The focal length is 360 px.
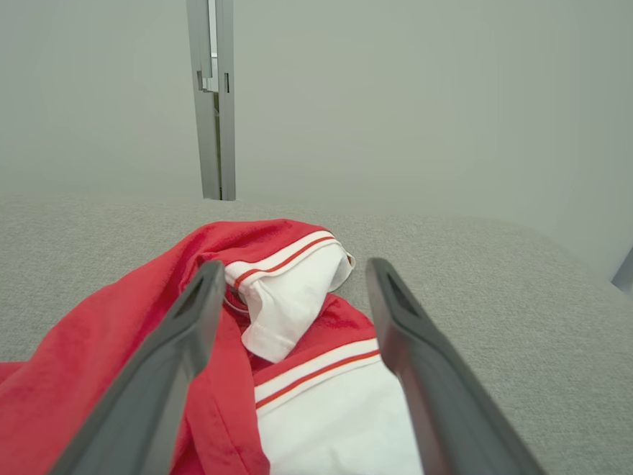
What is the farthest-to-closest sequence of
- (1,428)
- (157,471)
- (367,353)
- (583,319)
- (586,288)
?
(586,288), (583,319), (367,353), (1,428), (157,471)

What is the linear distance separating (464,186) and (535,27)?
305mm

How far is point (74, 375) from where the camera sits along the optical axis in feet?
0.55

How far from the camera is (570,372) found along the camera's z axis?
10.96 inches

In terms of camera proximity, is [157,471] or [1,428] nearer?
[157,471]

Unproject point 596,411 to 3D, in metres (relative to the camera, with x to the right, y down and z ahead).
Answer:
(0.190, 0.118, 0.251)

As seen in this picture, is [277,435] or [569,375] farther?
[569,375]

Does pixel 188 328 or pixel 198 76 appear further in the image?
pixel 198 76

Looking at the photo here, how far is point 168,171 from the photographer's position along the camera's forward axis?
2.484 feet

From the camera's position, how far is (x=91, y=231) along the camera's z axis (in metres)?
0.36

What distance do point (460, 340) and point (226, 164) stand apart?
61.2 cm

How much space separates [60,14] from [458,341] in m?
0.83

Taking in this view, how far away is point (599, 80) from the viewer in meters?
0.70

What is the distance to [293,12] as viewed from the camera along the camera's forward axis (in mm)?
629

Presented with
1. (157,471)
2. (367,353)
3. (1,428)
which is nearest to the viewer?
(157,471)

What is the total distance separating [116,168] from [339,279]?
2.171 ft

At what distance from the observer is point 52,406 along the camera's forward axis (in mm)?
154

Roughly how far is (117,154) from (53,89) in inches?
6.74

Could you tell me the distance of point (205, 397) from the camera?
0.17 meters

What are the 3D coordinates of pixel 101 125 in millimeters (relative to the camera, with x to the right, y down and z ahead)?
(-452, -236, 704)

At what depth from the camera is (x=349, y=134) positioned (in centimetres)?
73.5

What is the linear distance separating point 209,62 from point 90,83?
0.25 meters

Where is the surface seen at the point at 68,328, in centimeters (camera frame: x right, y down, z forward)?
(-14.0, 5.2, 18.6)
